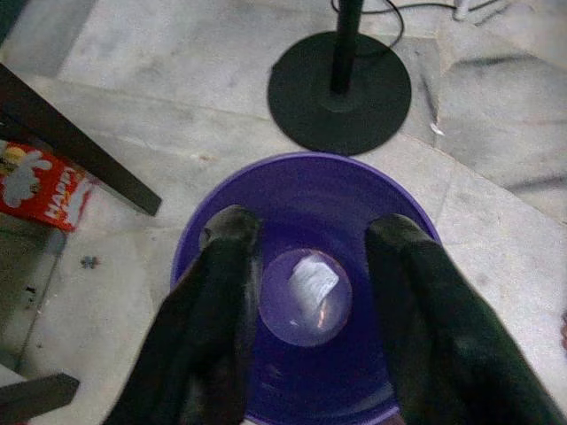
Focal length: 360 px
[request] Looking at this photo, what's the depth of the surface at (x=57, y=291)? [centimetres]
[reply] It's 66.8 cm away.
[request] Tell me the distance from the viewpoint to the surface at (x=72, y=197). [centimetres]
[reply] 65.7 cm.
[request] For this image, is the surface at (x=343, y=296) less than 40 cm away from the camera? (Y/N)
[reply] N.
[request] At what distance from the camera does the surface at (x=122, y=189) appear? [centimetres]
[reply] Roughly 57.4 cm from the viewpoint.
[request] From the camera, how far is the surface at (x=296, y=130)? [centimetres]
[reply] Roughly 70.9 cm.
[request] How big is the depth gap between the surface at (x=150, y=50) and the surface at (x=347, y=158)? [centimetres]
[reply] About 41.0 cm further away.
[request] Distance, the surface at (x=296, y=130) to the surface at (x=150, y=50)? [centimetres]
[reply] Estimated: 38.6 cm.
